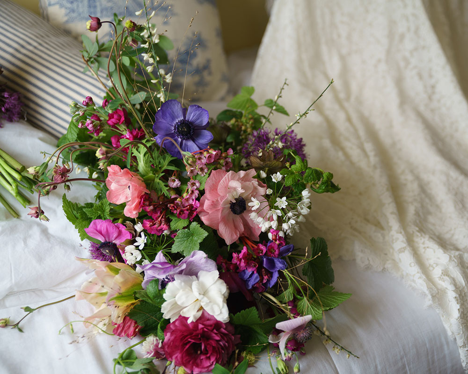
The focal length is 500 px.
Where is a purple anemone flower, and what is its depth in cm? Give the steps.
Location: (179, 268)
Edge pixels: (144, 273), (215, 262)
Span in pixels = sqrt((215 - 144)^2 + (273 - 262)^2) = 72 px
Real span ≈ 7.6 cm
Distance from the camera = focal length * real span / span in pixels = 500 * 7.6 / 72 = 52.8 cm
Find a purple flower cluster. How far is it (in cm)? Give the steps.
Location: (267, 137)
Edge pixels: (245, 143), (303, 142)
Span in pixels = sqrt((303 - 245)^2 + (143 - 142)^2) = 58 px
Real span ≈ 8.3 cm
Distance from the camera = focal length * real span / span in pixels = 500 * 8.3 / 58 = 71.6 cm
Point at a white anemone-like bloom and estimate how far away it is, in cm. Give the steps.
Location: (196, 297)
Edge pixels: (164, 299), (229, 293)
Span in pixels = sqrt((229 - 164)^2 + (299 - 293)^2) = 65 px
Real span ≈ 6.6 cm
Distance from the camera = focal length * real span / span in pixels = 500 * 6.6 / 65 = 50.8 cm
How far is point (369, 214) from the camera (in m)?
0.794
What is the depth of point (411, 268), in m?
0.694
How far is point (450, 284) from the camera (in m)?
0.669
